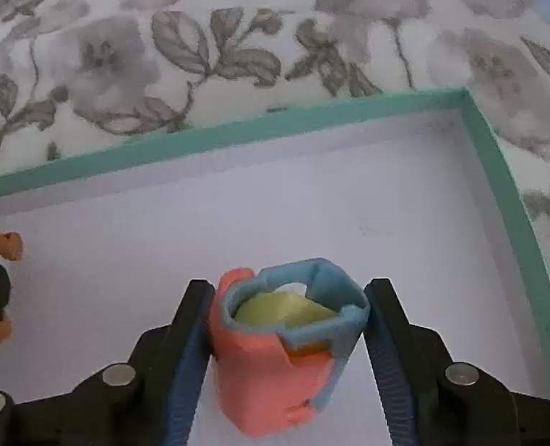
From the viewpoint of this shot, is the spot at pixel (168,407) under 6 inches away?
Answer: Yes.
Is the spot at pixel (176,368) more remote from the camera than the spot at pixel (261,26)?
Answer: No.
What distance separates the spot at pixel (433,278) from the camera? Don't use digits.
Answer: Seven inches.
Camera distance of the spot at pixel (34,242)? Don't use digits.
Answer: Eight inches.
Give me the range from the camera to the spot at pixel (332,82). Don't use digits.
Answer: Eight inches.
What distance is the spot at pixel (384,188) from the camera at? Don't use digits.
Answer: Seven inches.
